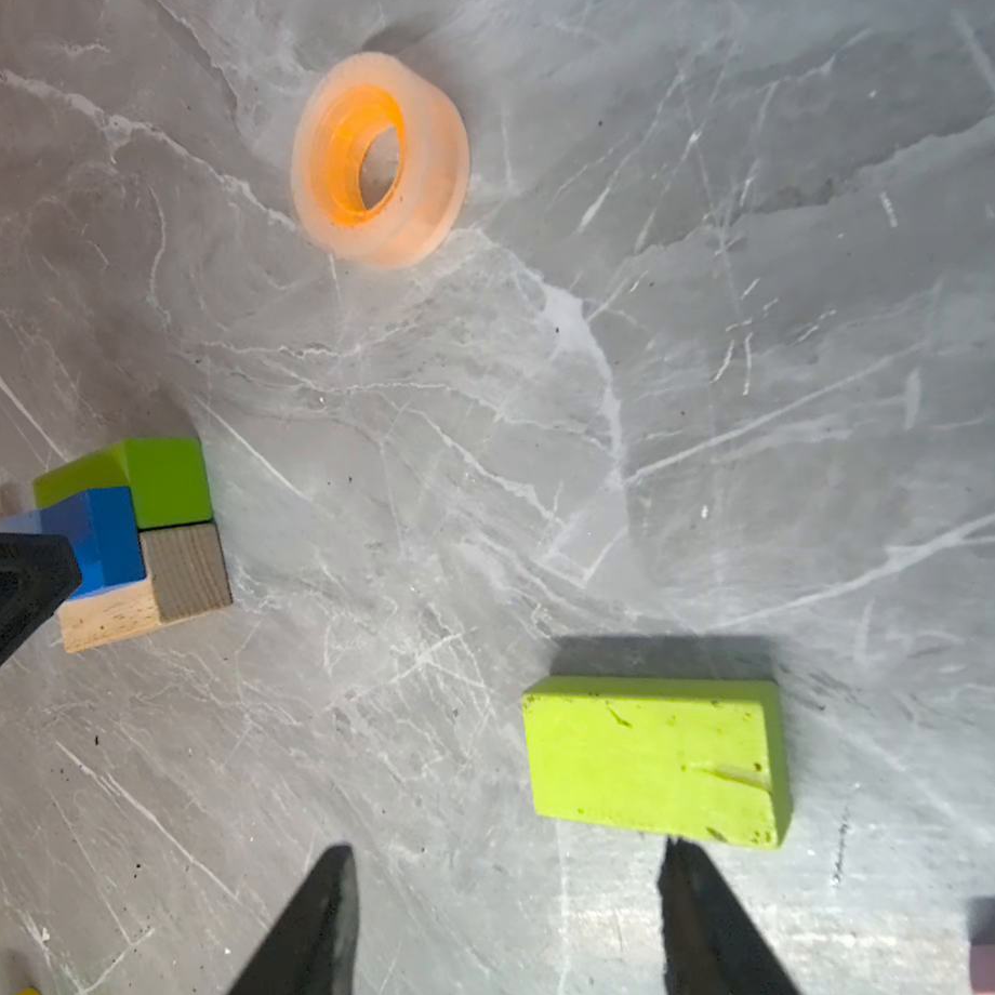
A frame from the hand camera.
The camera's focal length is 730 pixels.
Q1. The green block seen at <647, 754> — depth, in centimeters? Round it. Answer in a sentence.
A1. In camera coordinates, the green block seen at <647, 754> has a depth of 17 centimeters.

